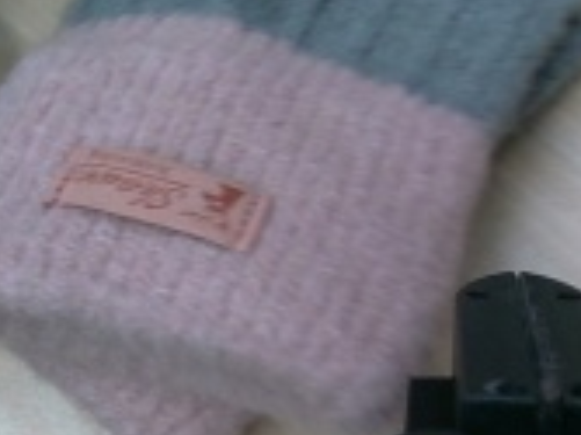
How much more distant than the labelled pink cuff at (210, 210) is the spot at (523, 26)?
[1] 3.3 centimetres
[2] 5.3 centimetres
[3] 8.5 centimetres
[4] 2.1 centimetres
4

the depth at the spot at (384, 283)?
[1] 11.5 centimetres
[2] 20.2 centimetres
1

Depth estimate for the spot at (401, 401), please.
[1] 9.9 centimetres
[2] 21.1 centimetres
1

